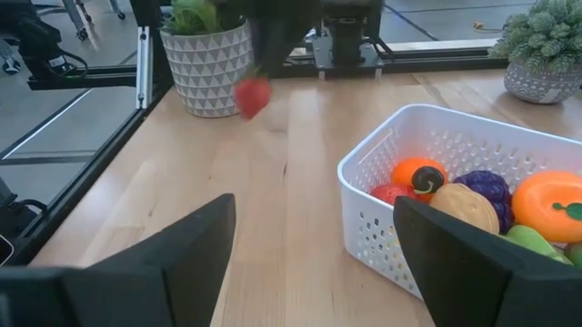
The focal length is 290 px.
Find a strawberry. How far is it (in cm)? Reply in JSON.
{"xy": [253, 89], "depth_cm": 27.1}
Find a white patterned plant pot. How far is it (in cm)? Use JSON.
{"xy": [209, 58], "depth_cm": 41.1}
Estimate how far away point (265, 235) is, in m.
0.279
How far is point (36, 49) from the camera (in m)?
0.570
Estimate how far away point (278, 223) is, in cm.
29.0
